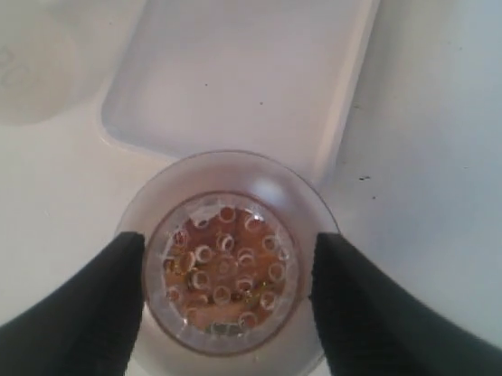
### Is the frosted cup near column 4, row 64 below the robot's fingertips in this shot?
No.

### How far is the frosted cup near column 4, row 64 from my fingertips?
Close to 21.6 cm.

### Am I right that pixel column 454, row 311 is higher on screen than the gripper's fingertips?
No.

